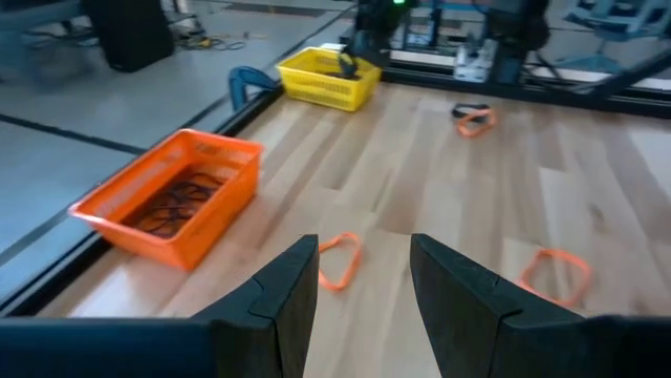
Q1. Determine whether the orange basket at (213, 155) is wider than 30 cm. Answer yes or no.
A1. no

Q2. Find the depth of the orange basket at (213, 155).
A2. around 39.3 cm

